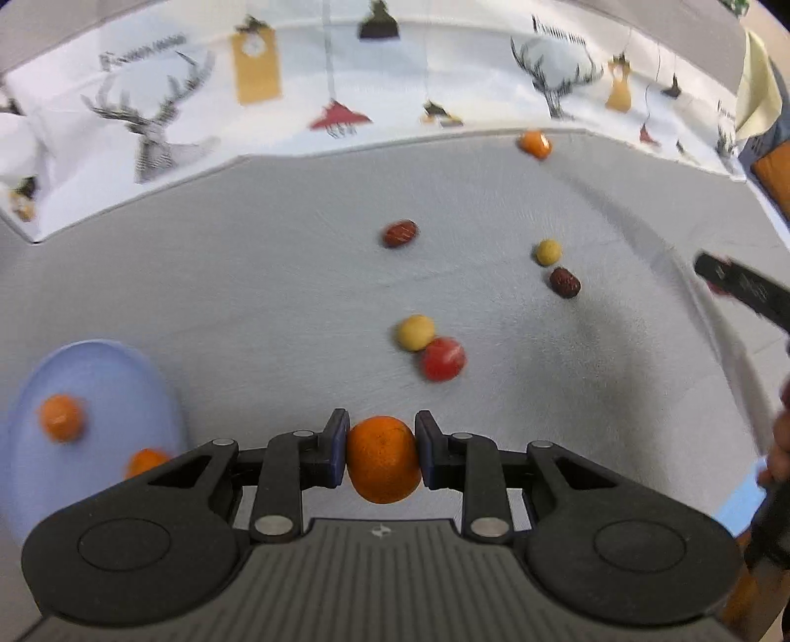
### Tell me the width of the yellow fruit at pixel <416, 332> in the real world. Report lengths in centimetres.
The yellow fruit at pixel <416, 332>: about 2.8 cm.

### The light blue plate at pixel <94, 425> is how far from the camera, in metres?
Close to 0.212 m.

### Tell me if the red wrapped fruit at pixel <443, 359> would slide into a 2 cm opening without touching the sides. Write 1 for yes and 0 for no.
0

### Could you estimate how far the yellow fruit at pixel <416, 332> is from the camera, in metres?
Around 0.268 m.

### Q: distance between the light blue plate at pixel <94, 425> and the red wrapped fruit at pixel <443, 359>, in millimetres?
Approximately 274 mm.

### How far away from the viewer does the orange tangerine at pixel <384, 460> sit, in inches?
That's 4.6 in.

